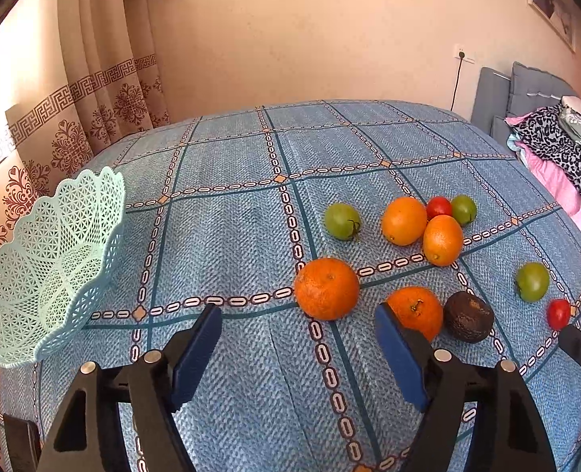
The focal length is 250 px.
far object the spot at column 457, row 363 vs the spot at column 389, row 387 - the spot at column 389, row 387
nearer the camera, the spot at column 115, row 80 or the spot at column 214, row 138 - the spot at column 214, row 138
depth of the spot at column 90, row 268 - 16.9 cm
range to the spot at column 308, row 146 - 29.0 cm
